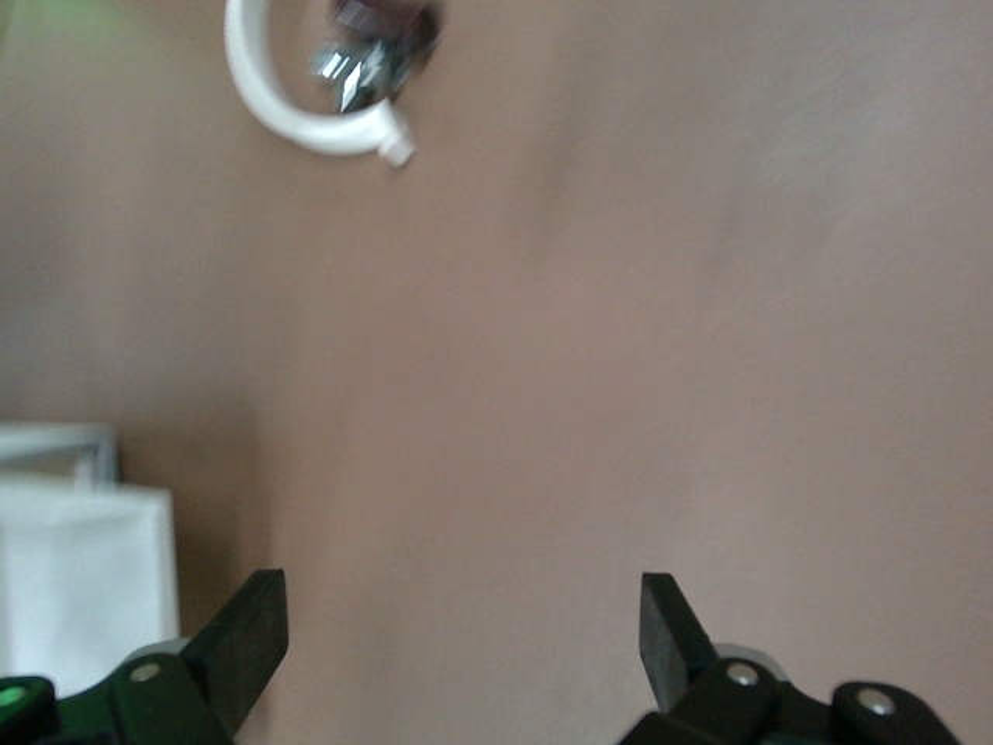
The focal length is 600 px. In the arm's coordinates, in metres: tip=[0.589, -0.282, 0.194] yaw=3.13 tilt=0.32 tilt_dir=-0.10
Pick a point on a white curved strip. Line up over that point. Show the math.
White curved strip: at (297, 126)
Spot straight below the gripper: (591, 464)
Error right in the image ≈ -0.180 m
Error up in the image ≈ 0.211 m
Image right, in the arm's axes = (cos(yaw), sin(yaw)) = (cos(3.13), sin(3.13)) = (-1.000, 0.012)
Image up, in the arm's axes = (-sin(yaw), cos(yaw)) = (-0.012, -1.000)
Move = error right * image right + error up * image up = -0.180 * (-1.000, 0.012) + 0.211 * (-0.012, -1.000) = (0.177, -0.213) m
New position = tip + move = (0.589, -0.282) + (0.177, -0.213) = (0.766, -0.495) m
Length of the move = sqrt(0.177^2 + (-0.213)^2) = 0.277 m
Lined up to begin with (within 0.02 m)? 0.277 >= 0.02, so no
